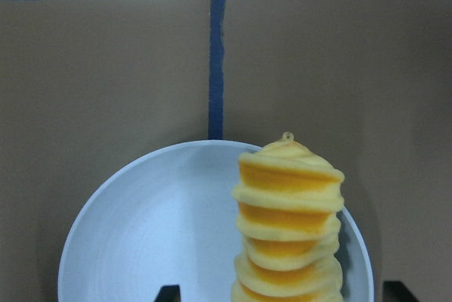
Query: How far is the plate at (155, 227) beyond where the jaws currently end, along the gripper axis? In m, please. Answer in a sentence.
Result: Along the tool axis, the plate sits beyond the tool tip by 0.095 m.
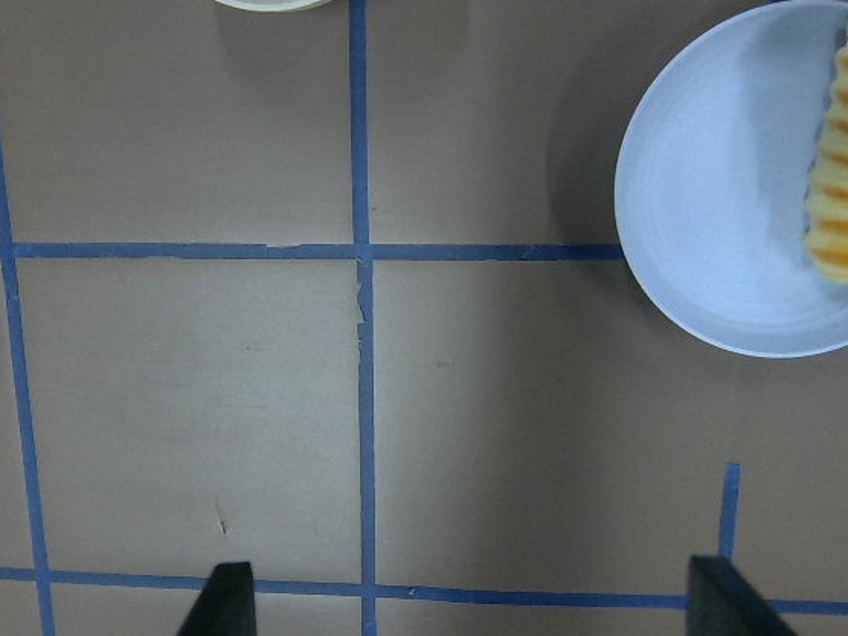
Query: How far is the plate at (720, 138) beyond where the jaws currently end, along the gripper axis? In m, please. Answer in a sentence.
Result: Along the tool axis, the plate at (720, 138) sits beyond the tool tip by 0.281 m.
